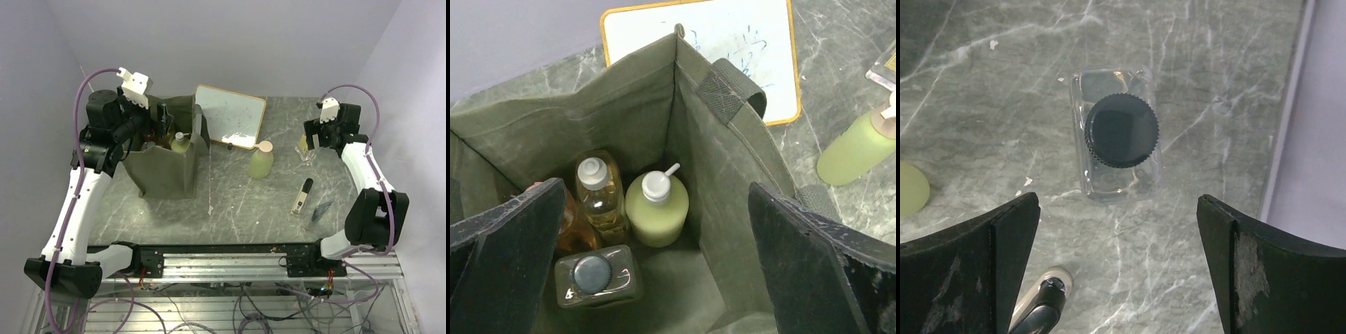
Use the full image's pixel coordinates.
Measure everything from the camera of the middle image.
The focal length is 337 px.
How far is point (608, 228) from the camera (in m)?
0.40
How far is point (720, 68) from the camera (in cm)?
25.4
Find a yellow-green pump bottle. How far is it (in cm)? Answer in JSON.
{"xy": [658, 210], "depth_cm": 37.9}
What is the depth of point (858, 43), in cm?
65.7
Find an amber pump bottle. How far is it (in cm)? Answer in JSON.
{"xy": [576, 232], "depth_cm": 34.8}
